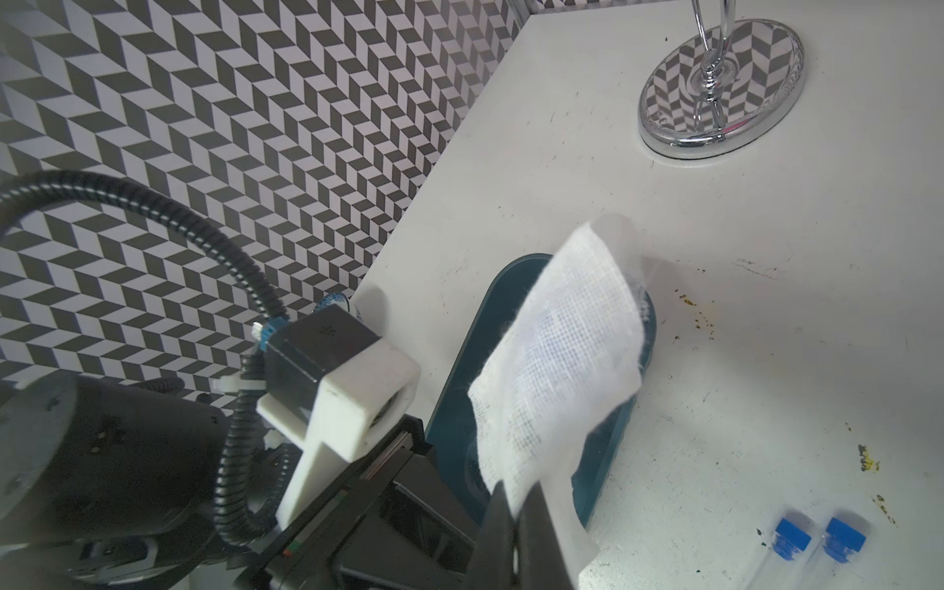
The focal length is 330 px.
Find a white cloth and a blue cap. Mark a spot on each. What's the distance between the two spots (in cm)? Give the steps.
White cloth: at (562, 365), depth ~ 8.1 cm
Blue cap: at (843, 542), depth ~ 19.8 cm
Offset across the image ~ 22.8 cm
Depth offset = 19.8 - 8.1 = 11.7 cm
Straight-line distance = sqrt(offset across the image**2 + depth offset**2) = sqrt(22.8**2 + 11.7**2) = 25.6 cm
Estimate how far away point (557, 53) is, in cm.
53.0
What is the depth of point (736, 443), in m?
0.242
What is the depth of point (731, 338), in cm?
26.7
